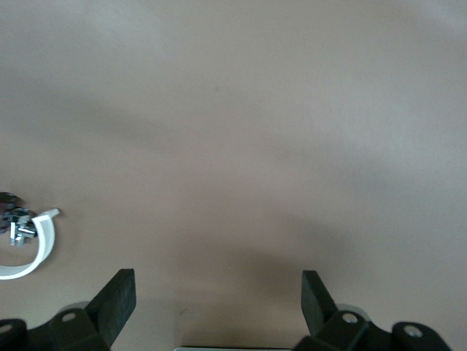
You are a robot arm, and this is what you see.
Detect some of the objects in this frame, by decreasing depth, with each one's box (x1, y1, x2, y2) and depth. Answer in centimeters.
- shiny metal part: [9, 208, 36, 246]; 42.5 cm
- white curved plastic hook: [0, 208, 59, 280]; 42.2 cm

